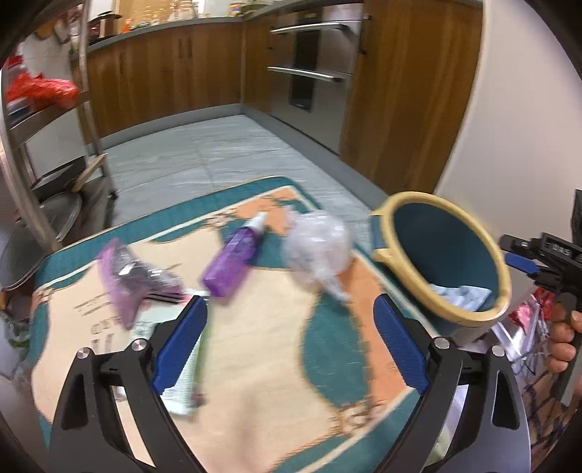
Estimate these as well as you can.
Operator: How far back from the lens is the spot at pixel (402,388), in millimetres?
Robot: Along the camera's viewing axis, the spot at pixel (402,388) is 160 millimetres out.
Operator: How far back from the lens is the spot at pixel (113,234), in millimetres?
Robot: Along the camera's viewing axis, the spot at pixel (113,234) is 270 millimetres out.
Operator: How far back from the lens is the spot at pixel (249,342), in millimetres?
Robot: Along the camera's viewing axis, the spot at pixel (249,342) is 197 millimetres out.
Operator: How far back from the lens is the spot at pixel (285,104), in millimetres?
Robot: Along the camera's viewing axis, the spot at pixel (285,104) is 968 millimetres out.
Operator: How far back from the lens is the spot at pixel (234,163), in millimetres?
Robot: Along the camera's viewing axis, the spot at pixel (234,163) is 914 millimetres out.
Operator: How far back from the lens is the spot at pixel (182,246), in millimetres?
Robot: Along the camera's viewing axis, the spot at pixel (182,246) is 273 millimetres out.
